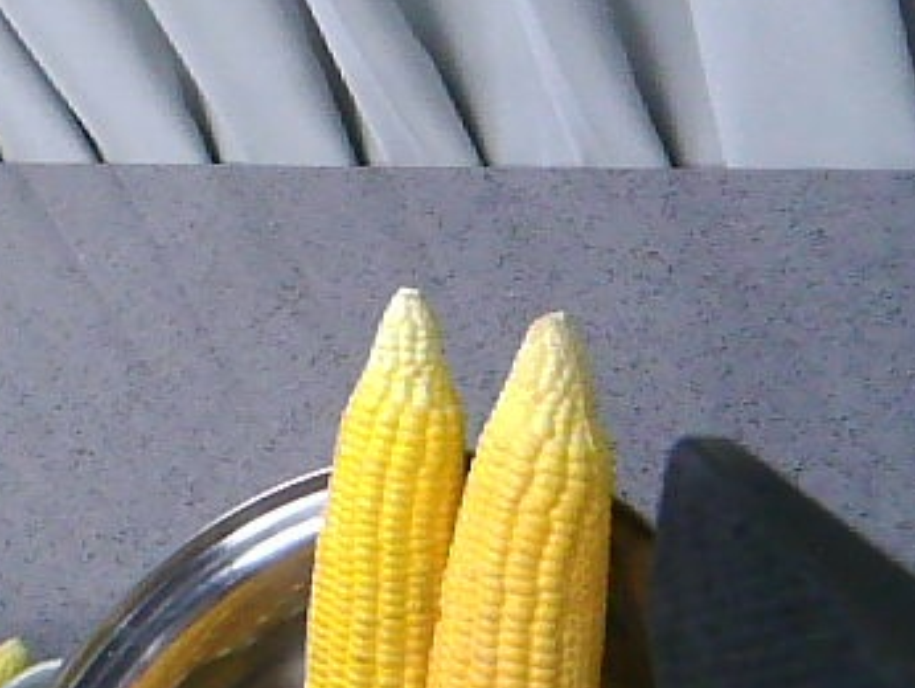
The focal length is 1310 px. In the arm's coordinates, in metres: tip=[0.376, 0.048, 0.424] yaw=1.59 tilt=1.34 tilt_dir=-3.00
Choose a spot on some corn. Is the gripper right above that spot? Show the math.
Corn: pixel (395, 482)
Spot straight below the gripper: below the picture
Offset right in the picture ~ -0.059 m
Offset up in the picture ~ 0.184 m
Picture right, in the arm's axes = (cos(yaw), sin(yaw)) = (cos(1.59), sin(1.59)) = (-0.019, 1.000)
Picture up, in the arm's axes = (-sin(yaw), cos(yaw)) = (-1.000, -0.019)
Move = offset right * picture right + offset up * picture up = -0.059 * (-0.019, 1.000) + 0.184 * (-1.000, -0.019) = (-0.183, -0.062) m
Goal = tip + move = (0.376, 0.048) + (-0.183, -0.062) = (0.193, -0.014) m
Distance to move = sqrt((-0.183)**2 + (-0.062)**2) = 0.193 m
Lined up (within 0.02 m)? 0.193 >= 0.02, so no
